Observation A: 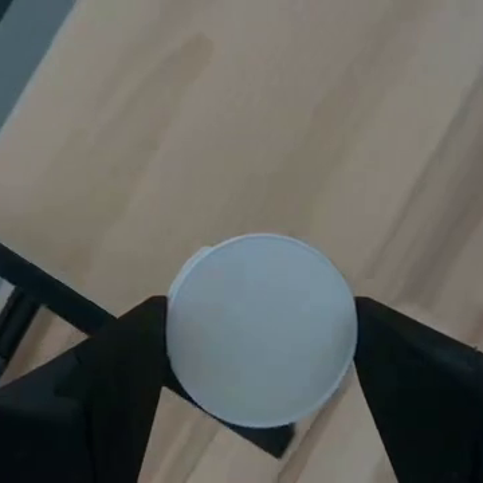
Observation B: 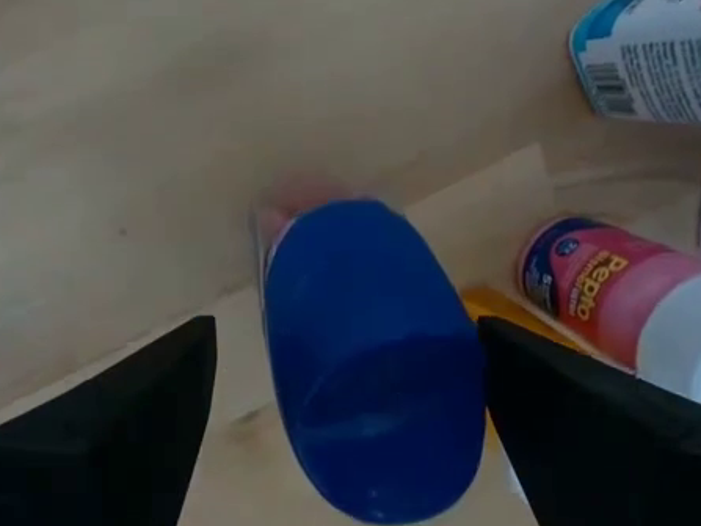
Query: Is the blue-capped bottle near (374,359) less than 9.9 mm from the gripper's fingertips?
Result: nope
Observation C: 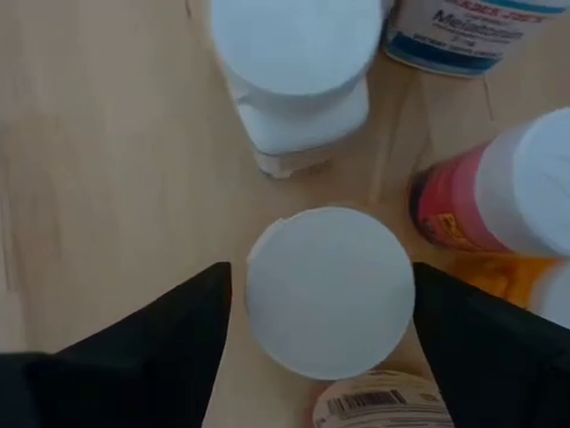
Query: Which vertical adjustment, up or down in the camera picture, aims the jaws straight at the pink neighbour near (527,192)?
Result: up
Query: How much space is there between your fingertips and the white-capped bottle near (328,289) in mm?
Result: 14
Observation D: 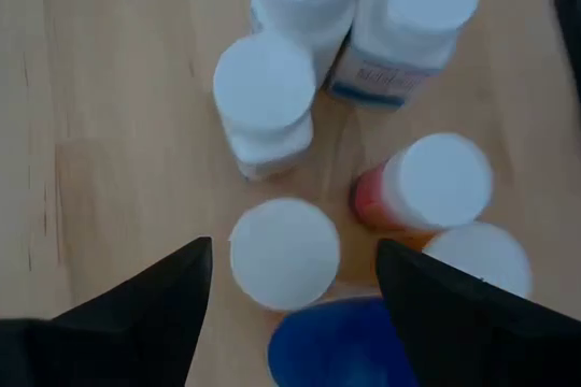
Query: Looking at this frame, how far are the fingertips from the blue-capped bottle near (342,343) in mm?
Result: 38
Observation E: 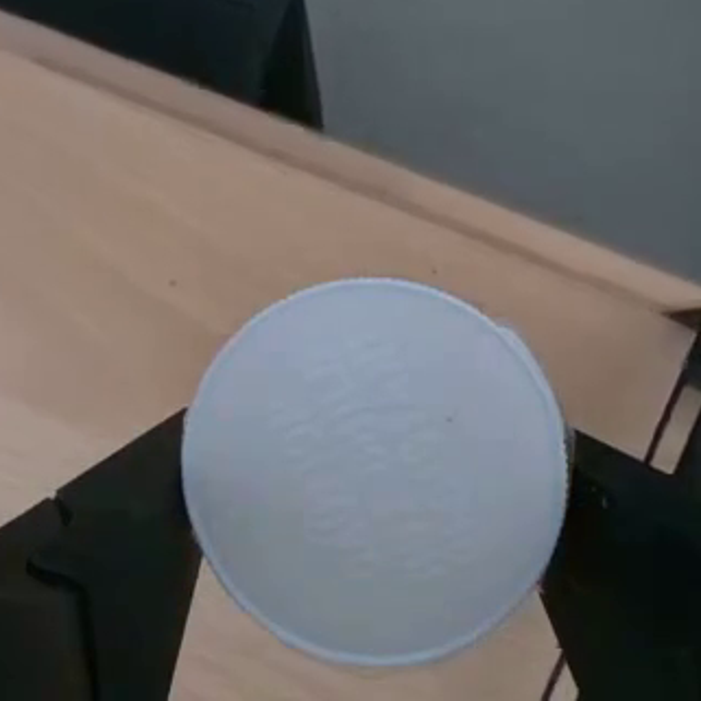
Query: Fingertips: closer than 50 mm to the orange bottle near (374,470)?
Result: yep
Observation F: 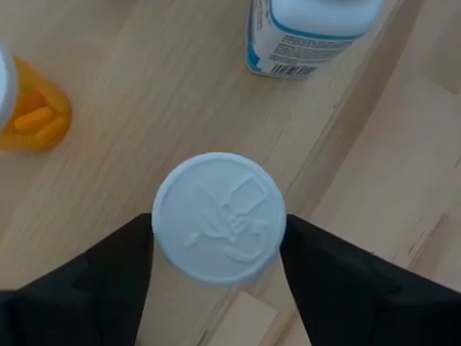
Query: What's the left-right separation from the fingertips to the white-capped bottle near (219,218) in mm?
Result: 3 to the left
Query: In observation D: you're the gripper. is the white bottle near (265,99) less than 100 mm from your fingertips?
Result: yep
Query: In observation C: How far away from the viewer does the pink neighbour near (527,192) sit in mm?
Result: 93
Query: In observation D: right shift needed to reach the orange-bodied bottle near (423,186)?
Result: yep
